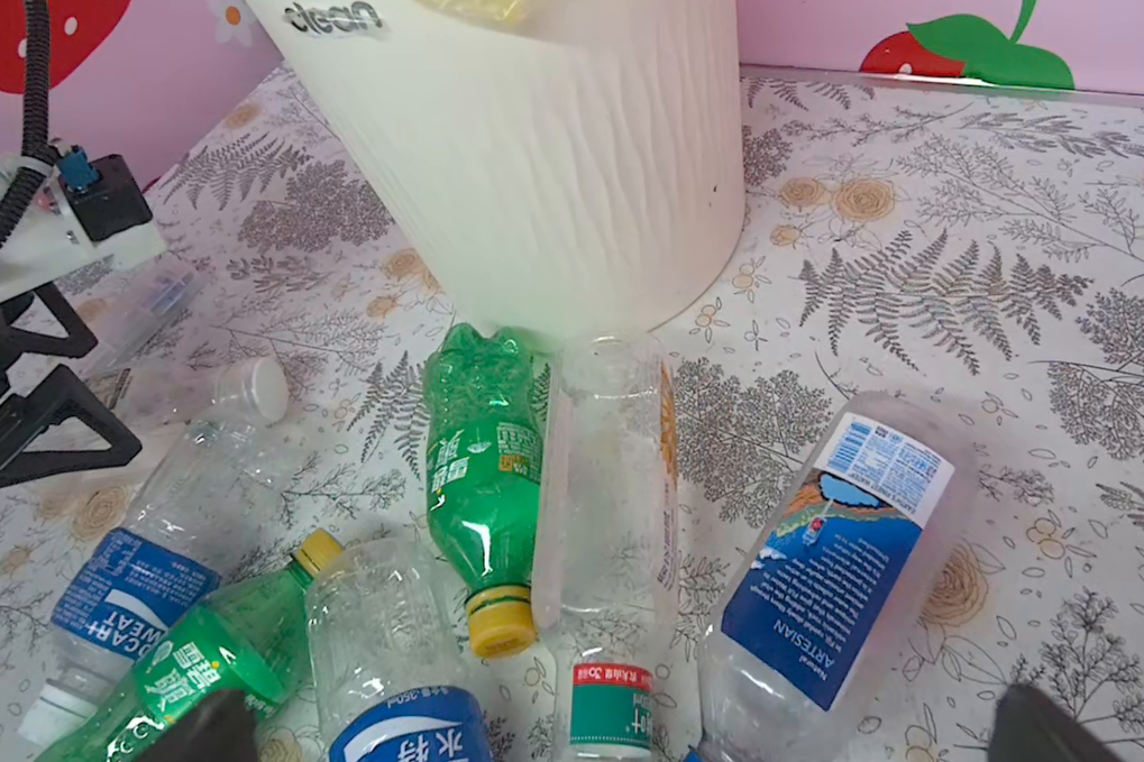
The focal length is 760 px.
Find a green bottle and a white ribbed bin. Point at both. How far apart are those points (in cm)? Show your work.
Green bottle: at (482, 464), depth ≈ 36.3 cm
White ribbed bin: at (541, 145), depth ≈ 34.7 cm
Difference in the image plane ≈ 14.3 cm
Depth difference = 36.3 - 34.7 = 1.6 cm
Distance = √(difference in the image plane² + depth difference²) = √(14.3² + 1.6²) = 14.4 cm
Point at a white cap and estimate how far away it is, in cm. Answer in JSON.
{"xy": [63, 710], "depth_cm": 34.8}
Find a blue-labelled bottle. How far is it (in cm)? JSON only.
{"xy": [804, 641], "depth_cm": 27.6}
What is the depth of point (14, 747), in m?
0.393
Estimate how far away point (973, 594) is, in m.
0.334
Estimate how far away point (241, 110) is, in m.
0.768
